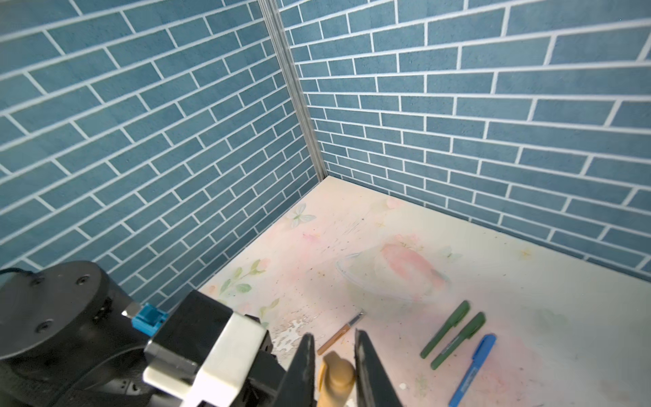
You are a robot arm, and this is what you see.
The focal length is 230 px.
Please estimate how far the bare golden-brown pen at (340,332) lies ahead of the gripper tips along its pointing axis.
[a] 15.8 cm
[b] 43.2 cm
[c] 71.4 cm
[d] 26.1 cm
[d] 26.1 cm
Can you confirm the bare golden-brown pen at (340,332) lies to the right of the end effector?
[a] Yes
[b] No
[a] Yes
